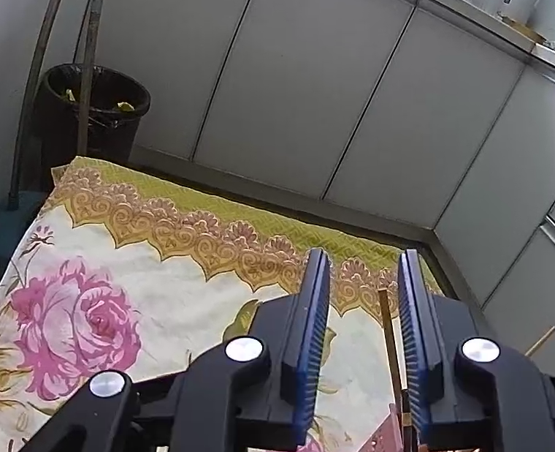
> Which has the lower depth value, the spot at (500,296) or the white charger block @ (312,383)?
I'd need a view that shows the white charger block, and this one doesn't.
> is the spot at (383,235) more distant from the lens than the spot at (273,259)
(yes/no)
yes
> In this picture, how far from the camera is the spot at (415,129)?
123.0 centimetres
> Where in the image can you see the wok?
I can't tell, because I don't see any wok.
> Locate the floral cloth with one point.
(89,319)
